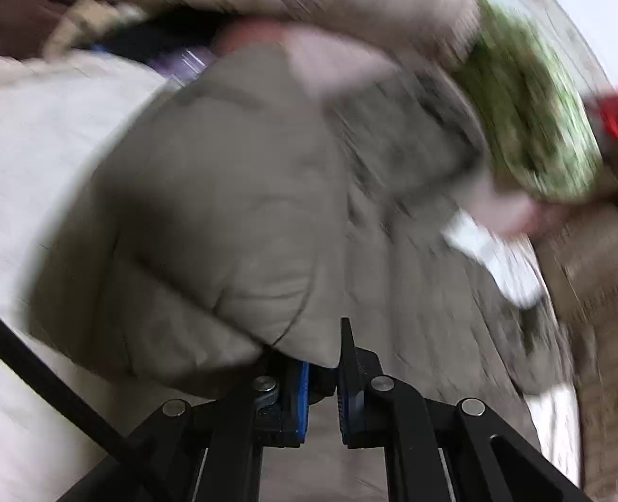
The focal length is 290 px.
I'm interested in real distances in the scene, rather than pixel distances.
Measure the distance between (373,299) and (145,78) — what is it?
18.35 inches

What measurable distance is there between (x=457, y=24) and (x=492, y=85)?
20.6cm

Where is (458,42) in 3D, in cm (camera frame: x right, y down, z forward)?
(22.6, -32.4, 32.4)

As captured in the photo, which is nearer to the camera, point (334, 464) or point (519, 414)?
point (334, 464)

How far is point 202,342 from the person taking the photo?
0.092m

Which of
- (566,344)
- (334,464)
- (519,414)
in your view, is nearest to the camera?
(334,464)

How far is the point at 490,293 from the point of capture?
1.326ft

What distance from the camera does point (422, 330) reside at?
12.61 inches

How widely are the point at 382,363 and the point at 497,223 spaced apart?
493 millimetres

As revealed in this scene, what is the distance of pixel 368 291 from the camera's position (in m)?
0.317

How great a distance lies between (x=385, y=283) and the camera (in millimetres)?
333

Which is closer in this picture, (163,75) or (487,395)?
(487,395)

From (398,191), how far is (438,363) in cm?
24.9

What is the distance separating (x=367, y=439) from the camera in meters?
0.065

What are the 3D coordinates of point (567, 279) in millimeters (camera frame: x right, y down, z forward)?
(667, 76, 537)

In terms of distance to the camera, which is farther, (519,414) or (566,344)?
(566,344)

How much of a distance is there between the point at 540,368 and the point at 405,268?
0.903 feet

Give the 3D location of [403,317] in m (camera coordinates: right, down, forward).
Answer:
(0.108, 0.077, 0.318)

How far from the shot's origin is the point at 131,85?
33.7cm

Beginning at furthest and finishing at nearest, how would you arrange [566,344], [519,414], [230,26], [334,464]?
1. [566,344]
2. [230,26]
3. [519,414]
4. [334,464]

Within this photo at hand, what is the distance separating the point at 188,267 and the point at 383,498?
257 millimetres

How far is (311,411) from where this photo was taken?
0.711 ft

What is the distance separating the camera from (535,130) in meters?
0.389
